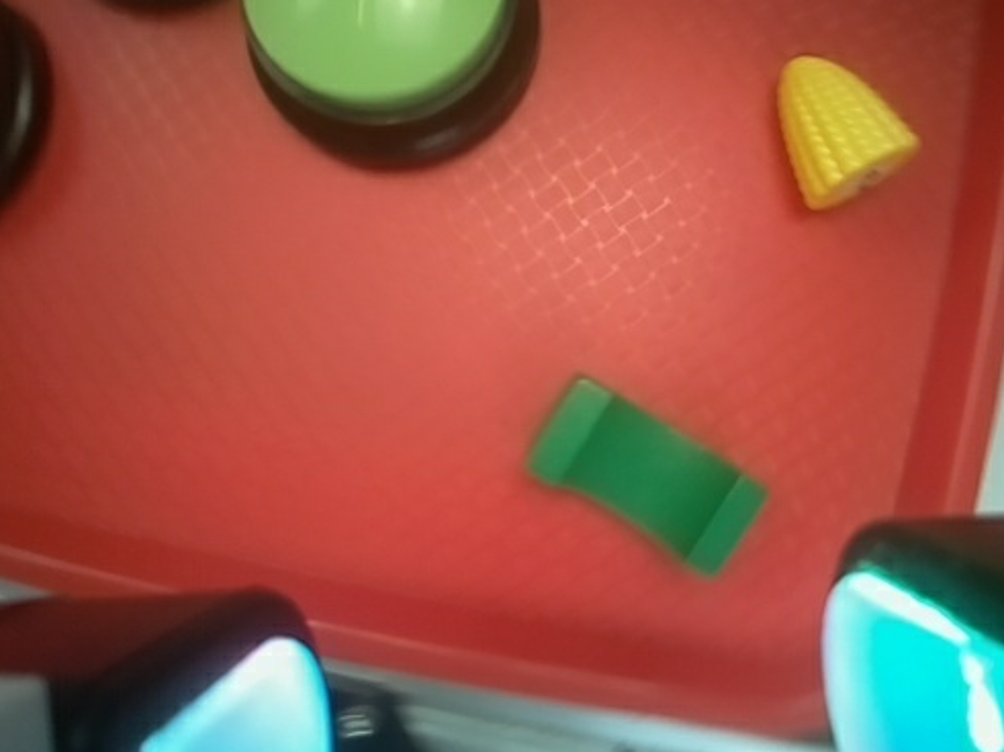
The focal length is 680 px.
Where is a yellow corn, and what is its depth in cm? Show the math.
Pixel: (839, 129)
Endpoints: (786, 151), (878, 94)
Apparent span = sqrt((878 - 786)**2 + (151 - 94)**2) = 108 px
True span ~ 3.0 cm
Depth = focal length * true span / apparent span = 680 * 3.0 / 108 = 18.9 cm
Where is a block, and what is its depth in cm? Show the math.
Pixel: (645, 473)
Endpoints: (549, 419), (745, 534)
Apparent span = sqrt((745 - 549)**2 + (534 - 419)**2) = 227 px
True span ~ 6.4 cm
Depth = focal length * true span / apparent span = 680 * 6.4 / 227 = 19.2 cm
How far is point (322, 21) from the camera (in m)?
0.173
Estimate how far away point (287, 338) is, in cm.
20.4
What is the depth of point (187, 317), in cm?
20.3
